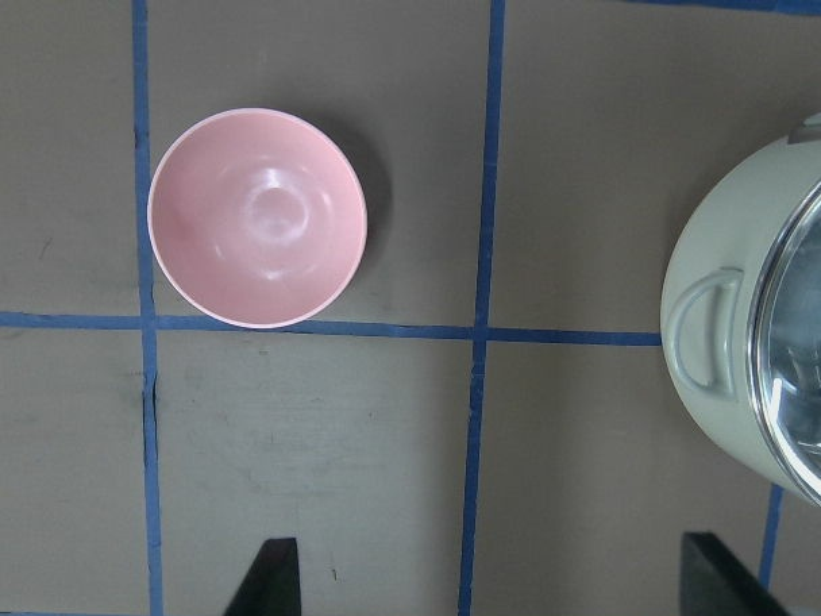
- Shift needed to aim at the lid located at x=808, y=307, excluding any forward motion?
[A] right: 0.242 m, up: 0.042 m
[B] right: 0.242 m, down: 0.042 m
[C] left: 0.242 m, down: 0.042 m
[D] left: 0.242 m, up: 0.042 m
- A
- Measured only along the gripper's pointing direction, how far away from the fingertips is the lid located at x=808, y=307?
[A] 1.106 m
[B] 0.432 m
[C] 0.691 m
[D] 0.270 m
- D
